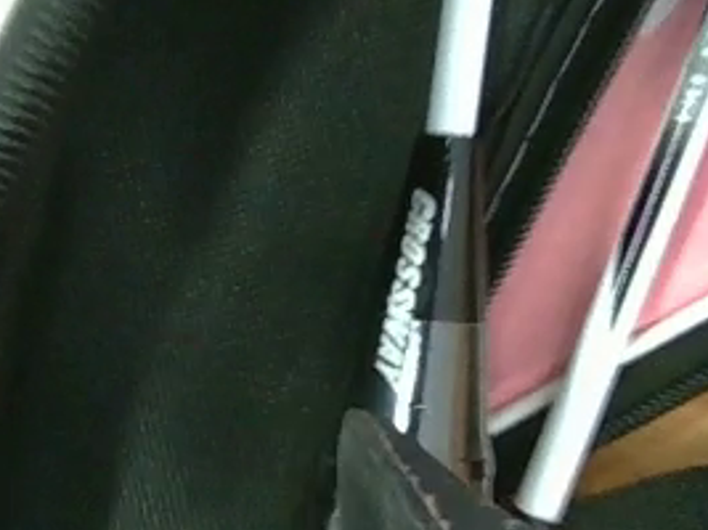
Question: Which has the larger depth value, the point at [526, 59] or the point at [364, 507]?
Answer: the point at [526, 59]

Question: From the point at [409, 3], how far is the point at [563, 223]?
Answer: 2.0 inches

Question: Depth estimate for the point at [505, 348], please.
Answer: 7.9 inches

Question: Could you check which is nearer to the camera, the point at [563, 223] or the point at [428, 491]?
Answer: the point at [428, 491]

Question: distance from camera to the point at [409, 3]?
Answer: 6.4 inches

Question: Not the pixel distance, the real one: how far is the point at [505, 348] from the point at [428, 491]?
Answer: 3.5 inches

Question: Would you say the point at [664, 202] lies more than 3 inches from where the camera is?
Answer: yes

